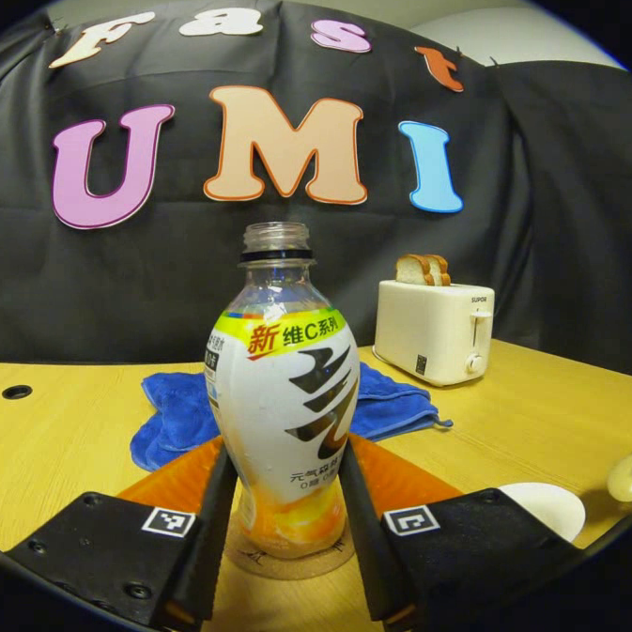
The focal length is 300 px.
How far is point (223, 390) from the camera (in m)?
0.094
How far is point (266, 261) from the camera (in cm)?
9.9
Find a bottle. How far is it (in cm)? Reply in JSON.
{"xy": [283, 359], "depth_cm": 8.7}
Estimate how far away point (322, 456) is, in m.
0.099
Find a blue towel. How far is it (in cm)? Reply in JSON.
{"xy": [395, 410], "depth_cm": 29.4}
